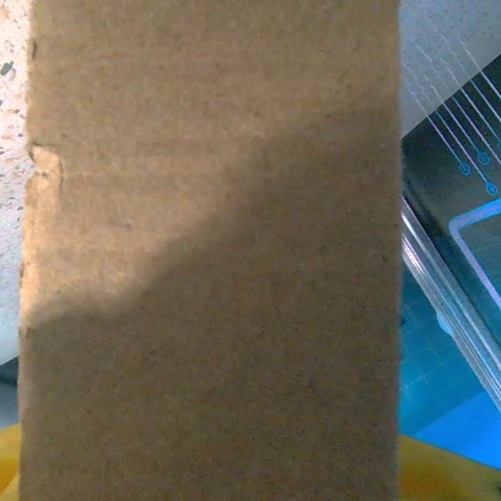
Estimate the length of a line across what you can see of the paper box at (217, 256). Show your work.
True size ≈ 3.9 cm
Edge pixels: (23, 256), (400, 256)
Size in pixels = 400 - 23 = 377 px
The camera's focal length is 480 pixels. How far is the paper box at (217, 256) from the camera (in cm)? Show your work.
Distance from the camera = focal length * true size / size in pixels = 480 * 3.9 / 377 = 5.0 cm
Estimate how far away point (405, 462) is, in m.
0.07
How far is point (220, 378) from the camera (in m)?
0.05
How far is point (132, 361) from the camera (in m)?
0.05
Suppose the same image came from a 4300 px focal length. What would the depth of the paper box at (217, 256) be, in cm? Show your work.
Distance from the camera = focal length * true size / size in pixels = 4300 * 3.9 / 377 = 44.5 cm
